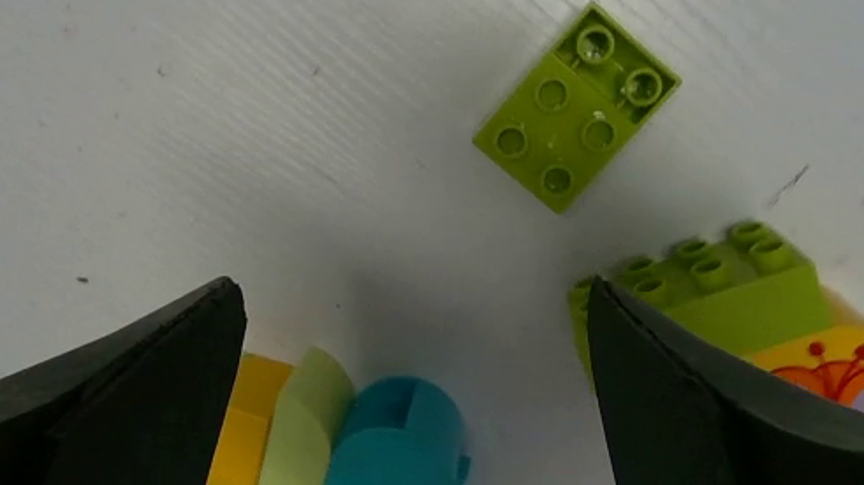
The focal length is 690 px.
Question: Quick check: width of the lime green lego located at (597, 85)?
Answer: 3.1 centimeters

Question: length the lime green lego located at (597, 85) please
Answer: 4.7 centimeters

